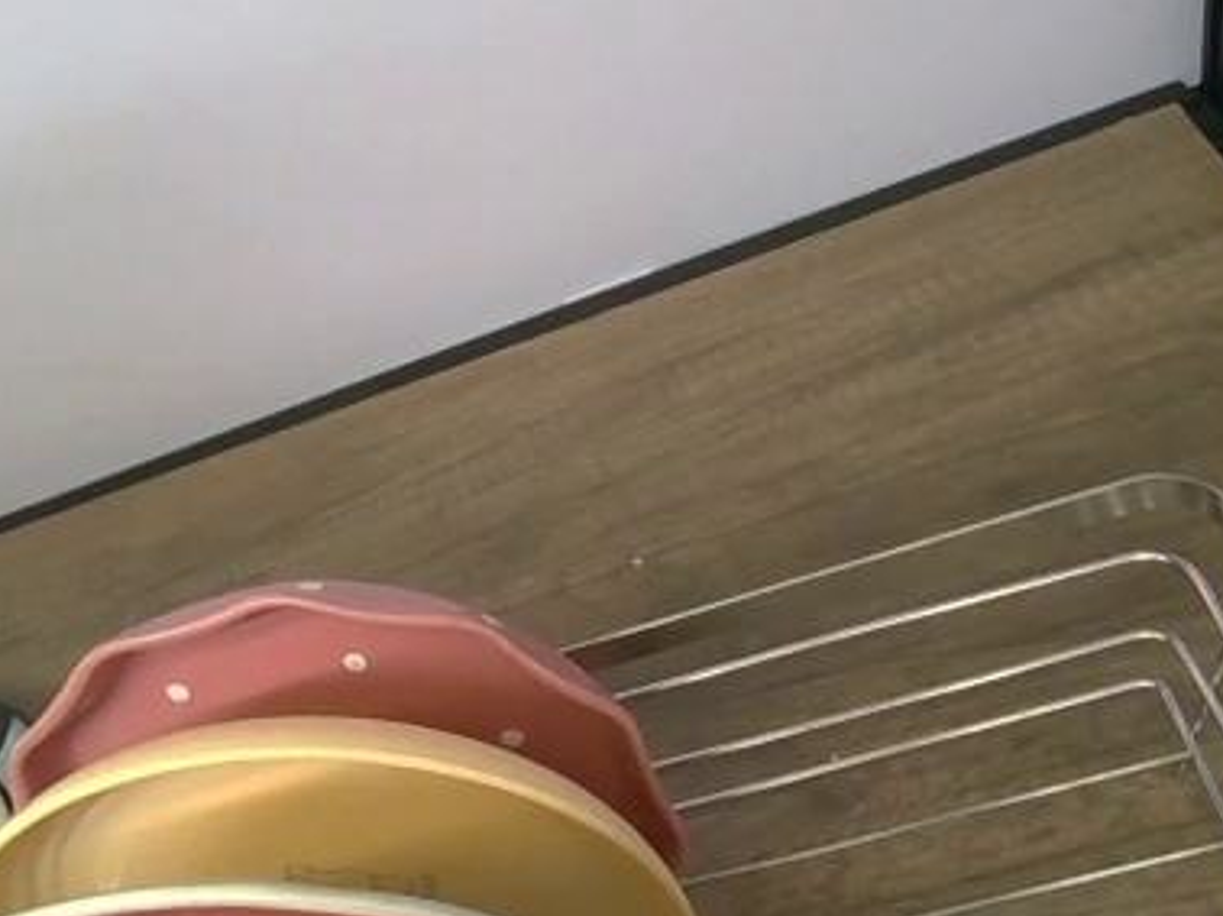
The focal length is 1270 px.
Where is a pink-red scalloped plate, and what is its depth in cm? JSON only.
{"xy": [321, 645], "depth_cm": 33.8}
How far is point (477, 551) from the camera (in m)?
0.576
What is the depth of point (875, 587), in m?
0.492
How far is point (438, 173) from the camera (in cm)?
62.0
